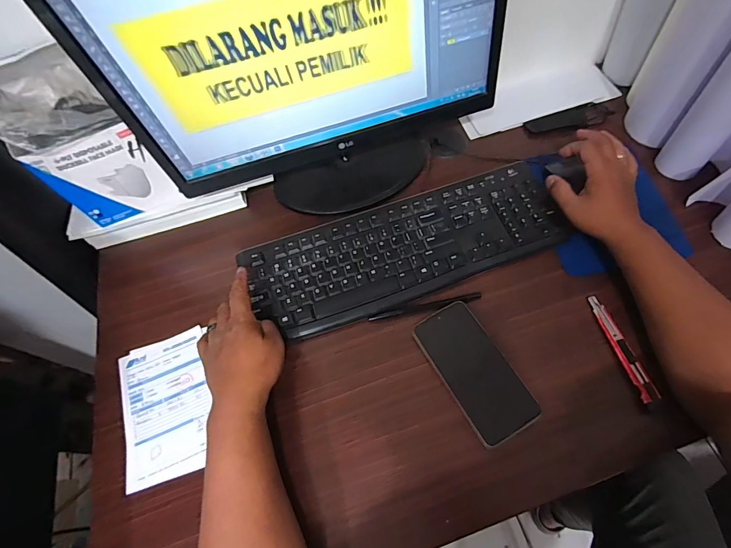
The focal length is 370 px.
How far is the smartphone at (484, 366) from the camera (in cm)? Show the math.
Edge pixels: (437, 311), (517, 433)
True span across the line of sight ≈ 17.0 cm
Span in the image = √((517 − 437)² + (433 − 311)²) = 146 px
Distance = focal length × true span / span in the image = 370 × 17.0 / 146 = 43.1 cm
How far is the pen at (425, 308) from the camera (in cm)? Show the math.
Edge pixels: (368, 318), (481, 296)
True span across the line of sight ≈ 14.8 cm
Span in the image = √((481 − 368)² + (318 − 296)²) = 115 px
Distance = focal length × true span / span in the image = 370 × 14.8 / 115 = 47.6 cm
